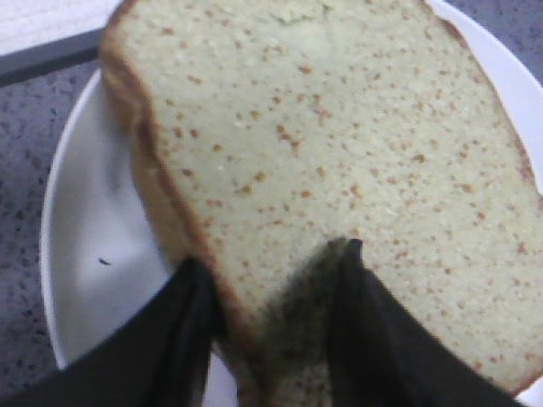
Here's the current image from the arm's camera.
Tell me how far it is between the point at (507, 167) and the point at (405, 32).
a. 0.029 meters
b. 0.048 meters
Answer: b
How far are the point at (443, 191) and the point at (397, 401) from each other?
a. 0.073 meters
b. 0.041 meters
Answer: a
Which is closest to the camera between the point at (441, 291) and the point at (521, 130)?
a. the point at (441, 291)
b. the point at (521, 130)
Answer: a
